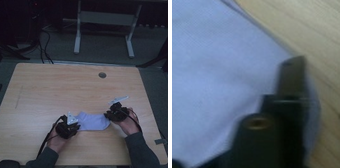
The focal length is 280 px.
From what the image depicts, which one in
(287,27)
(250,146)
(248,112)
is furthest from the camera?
(287,27)

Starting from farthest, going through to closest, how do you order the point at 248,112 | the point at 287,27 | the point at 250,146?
the point at 287,27
the point at 248,112
the point at 250,146

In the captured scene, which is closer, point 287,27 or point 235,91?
point 235,91

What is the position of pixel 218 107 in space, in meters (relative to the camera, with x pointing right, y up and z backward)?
(-0.015, -0.009, -0.117)

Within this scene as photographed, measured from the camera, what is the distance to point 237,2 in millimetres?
152

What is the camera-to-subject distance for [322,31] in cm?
13.9

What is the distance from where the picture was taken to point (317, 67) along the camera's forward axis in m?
0.135

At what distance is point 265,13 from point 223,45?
0.034 meters

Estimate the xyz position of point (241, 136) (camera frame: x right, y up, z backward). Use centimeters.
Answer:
(-0.3, -1.3, -7.0)

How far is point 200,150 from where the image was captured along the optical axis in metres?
0.114

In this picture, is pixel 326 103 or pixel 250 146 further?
pixel 326 103

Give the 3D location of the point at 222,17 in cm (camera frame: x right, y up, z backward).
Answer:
(-1.6, 3.3, -13.7)

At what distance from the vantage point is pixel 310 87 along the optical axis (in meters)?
0.133

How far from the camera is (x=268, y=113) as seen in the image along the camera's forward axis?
0.255ft

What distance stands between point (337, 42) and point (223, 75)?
0.196ft

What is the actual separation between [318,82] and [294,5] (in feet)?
0.145

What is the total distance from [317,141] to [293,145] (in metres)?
0.051

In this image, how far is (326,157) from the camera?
4.90 inches

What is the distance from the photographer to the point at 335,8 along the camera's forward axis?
0.140 m

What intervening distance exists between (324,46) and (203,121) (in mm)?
68

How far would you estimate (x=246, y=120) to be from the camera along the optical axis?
7.6 cm

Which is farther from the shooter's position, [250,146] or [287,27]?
[287,27]
